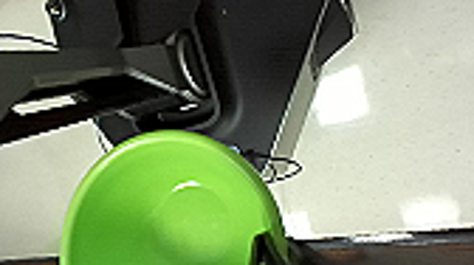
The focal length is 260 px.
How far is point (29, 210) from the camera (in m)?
1.548
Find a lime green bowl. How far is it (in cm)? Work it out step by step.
Location: (173, 207)
Edges: (74, 197), (272, 197)
Span in pixels = 272 - 74 = 198 px
Real span ≈ 12.5 cm
Distance = focal length * real span / span in pixels = 260 * 12.5 / 198 = 16.4 cm
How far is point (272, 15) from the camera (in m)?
0.412
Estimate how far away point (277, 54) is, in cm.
41.7
